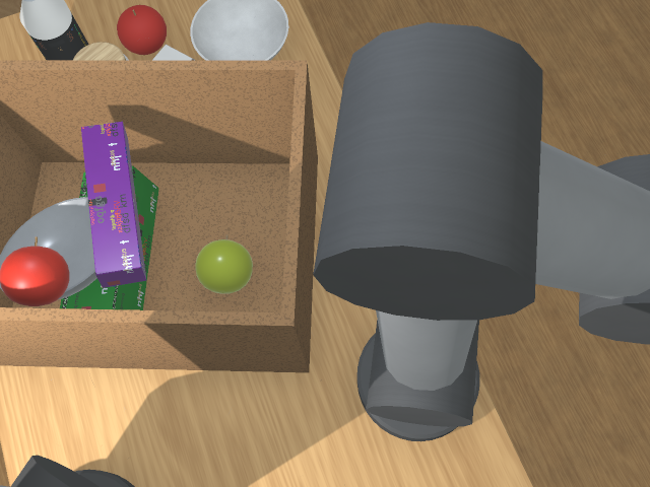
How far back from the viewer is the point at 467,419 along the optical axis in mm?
709

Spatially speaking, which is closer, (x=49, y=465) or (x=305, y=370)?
(x=49, y=465)

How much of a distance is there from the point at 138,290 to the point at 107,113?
0.728ft

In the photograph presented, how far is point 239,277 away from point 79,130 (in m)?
0.285

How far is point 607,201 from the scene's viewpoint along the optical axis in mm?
422

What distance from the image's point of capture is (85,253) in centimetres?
85.5

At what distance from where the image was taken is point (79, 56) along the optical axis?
0.937m

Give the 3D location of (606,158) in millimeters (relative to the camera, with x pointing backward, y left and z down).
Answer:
(-2015, -800, -241)

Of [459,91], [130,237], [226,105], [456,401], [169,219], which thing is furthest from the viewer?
[169,219]

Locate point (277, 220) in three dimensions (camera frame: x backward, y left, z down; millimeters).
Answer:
(-947, 63, -30)

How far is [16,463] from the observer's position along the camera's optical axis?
0.850 meters

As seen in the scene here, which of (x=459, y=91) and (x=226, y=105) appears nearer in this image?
(x=459, y=91)

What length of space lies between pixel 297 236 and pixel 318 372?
0.240 meters

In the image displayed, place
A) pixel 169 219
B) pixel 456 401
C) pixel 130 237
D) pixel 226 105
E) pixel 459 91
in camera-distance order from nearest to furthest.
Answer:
pixel 459 91 → pixel 456 401 → pixel 130 237 → pixel 226 105 → pixel 169 219

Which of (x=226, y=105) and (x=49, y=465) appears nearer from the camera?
(x=49, y=465)

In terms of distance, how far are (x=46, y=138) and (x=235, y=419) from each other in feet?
1.450

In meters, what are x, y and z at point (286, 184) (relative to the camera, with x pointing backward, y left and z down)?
(-0.966, 0.052, -0.081)

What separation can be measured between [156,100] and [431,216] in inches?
23.86

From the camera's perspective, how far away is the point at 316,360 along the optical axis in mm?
879

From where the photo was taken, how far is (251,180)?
97.1cm

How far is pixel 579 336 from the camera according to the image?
6.006ft

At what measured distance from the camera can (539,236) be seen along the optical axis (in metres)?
0.381

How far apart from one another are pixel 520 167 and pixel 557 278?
0.123 meters
